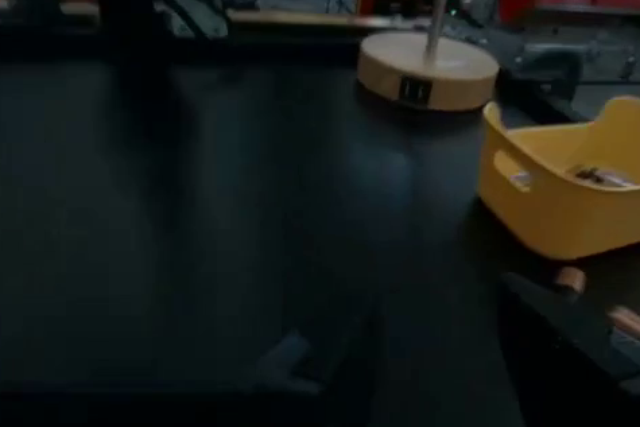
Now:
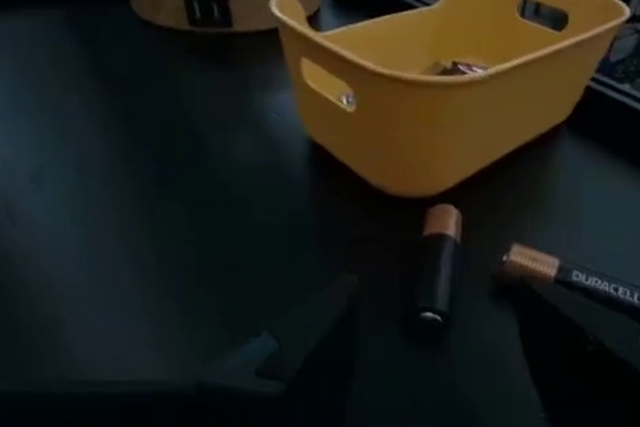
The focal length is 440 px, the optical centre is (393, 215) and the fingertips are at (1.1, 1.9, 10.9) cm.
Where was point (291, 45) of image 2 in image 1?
[490, 138]
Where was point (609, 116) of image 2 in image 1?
out of view
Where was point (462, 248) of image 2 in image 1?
[580, 299]
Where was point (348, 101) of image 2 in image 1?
[522, 185]
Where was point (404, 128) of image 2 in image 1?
[560, 211]
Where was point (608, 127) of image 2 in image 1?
out of view
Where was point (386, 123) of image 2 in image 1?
[548, 205]
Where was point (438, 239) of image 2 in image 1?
[565, 288]
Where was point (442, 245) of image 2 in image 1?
[567, 292]
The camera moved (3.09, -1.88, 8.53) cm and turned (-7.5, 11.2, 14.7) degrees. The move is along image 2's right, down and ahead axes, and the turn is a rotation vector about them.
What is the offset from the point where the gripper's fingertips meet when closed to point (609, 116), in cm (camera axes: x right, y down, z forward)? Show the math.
In image 1: out of view, so can't triangulate
Depth by eye ≈ 23.2 cm
Right of the camera = (x - centre x) · depth / focal length = (609 - 393) · 23.2 / 440 = 11.4 cm
Down from the camera = (y - centre y) · depth / focal length = (116 - 215) · 23.2 / 440 = -5.2 cm
Offset = (right, down, depth) - fingertips = (11.4, -5.2, 23.2) - (1.1, 1.9, 10.9) = (10.3, -7.1, 12.3) cm
Between the fingers? no
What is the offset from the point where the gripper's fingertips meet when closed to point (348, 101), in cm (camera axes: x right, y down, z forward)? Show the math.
In image 1: (522, 185)
Lens distortion: small
Corrected for the turn = (522, 185) rotated by (7.5, -11.2, -14.7) degrees = (416, 108)
Disparity in x = 416 - 348 = 68 px
Pixels from centre = 416 - 393 = 23 px
Depth = (focal length · move right - pixels from centre · move ahead) / disparity = (440 · 3.09 - 23 · 8.53) / 68 = (1359.6 - 196.19) / 68 = 1163.41 / 68 = 17.1 cm
Right of the camera = (x - centre x) · depth / focal length = (348 - 393) · 17.1 / 440 = -1.7 cm
Down from the camera = (y - centre y) · depth / focal length = (101 - 215) · 17.1 / 440 = -4.4 cm
Offset = (right, down, depth) - fingertips = (-1.7, -4.4, 17.1) - (1.1, 1.9, 10.9) = (-2.8, -6.3, 6.2) cm
Between the fingers? no
